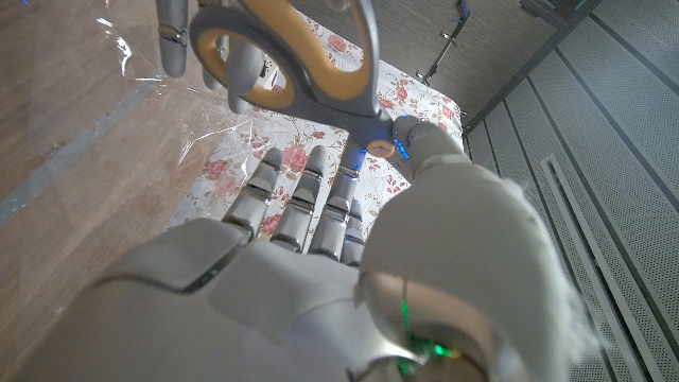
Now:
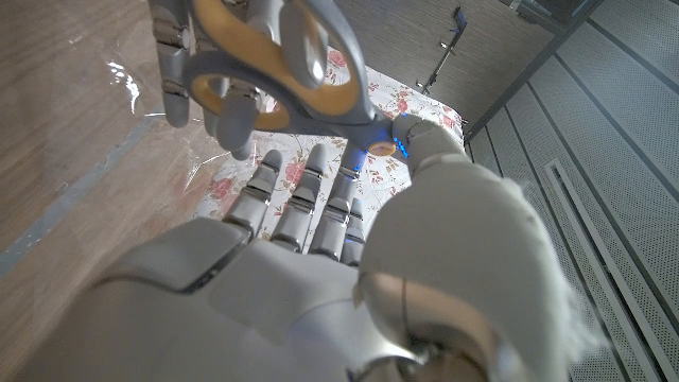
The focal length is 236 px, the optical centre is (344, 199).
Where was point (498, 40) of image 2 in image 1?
[500, 33]
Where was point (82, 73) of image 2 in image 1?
[68, 30]
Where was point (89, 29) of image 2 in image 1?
out of view
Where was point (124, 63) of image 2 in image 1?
[115, 23]
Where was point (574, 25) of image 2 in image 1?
[576, 20]
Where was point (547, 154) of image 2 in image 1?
[545, 152]
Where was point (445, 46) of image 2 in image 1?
[446, 36]
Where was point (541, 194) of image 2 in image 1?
[537, 193]
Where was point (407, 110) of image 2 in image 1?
[407, 99]
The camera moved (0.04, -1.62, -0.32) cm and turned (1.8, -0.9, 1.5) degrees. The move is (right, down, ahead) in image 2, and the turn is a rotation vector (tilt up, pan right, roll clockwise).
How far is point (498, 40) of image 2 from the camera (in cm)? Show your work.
In image 1: (500, 33)
Lens distortion: small, but non-square pixels can throw off triangulation
Estimated depth ~ 161.7 cm
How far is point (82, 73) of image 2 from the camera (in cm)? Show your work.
In image 1: (68, 30)
Lens distortion: small, but non-square pixels can throw off triangulation
Estimated depth ~ 21.5 cm
